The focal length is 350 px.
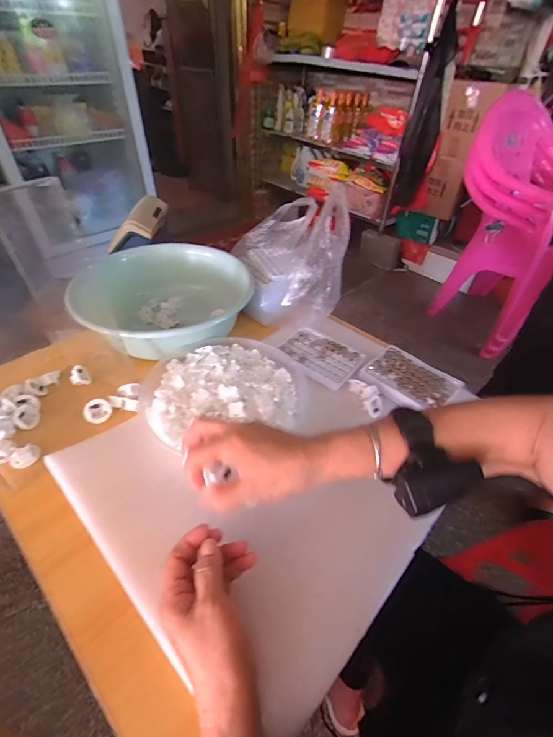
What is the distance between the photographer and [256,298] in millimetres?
643

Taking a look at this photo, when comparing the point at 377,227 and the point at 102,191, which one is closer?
the point at 102,191

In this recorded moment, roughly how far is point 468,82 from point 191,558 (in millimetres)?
2520

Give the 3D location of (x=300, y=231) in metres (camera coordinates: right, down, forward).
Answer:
(0.048, -0.267, 0.679)

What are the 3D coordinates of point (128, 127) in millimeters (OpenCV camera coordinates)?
(-664, -1084, 1570)

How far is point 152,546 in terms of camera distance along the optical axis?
1.186ft

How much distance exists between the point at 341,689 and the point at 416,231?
7.768ft

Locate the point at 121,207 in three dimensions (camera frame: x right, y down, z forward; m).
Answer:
(-0.915, -0.955, 2.067)

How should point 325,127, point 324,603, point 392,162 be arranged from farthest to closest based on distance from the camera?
point 325,127
point 392,162
point 324,603

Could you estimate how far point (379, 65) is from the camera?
6.446ft

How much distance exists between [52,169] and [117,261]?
5.190ft

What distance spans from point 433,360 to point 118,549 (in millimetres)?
1745

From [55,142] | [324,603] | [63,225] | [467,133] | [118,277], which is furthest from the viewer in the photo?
[467,133]

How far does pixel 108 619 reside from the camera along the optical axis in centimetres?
33.7

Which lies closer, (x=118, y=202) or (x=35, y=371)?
(x=35, y=371)

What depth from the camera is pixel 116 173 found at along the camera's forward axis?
1.892 meters

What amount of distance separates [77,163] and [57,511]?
202.2 centimetres

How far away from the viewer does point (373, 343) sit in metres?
0.651

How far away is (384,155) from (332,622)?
7.908 feet

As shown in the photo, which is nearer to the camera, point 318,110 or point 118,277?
point 118,277

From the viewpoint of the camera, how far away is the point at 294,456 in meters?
0.301

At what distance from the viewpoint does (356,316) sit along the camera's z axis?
2.196m

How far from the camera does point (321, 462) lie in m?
0.302
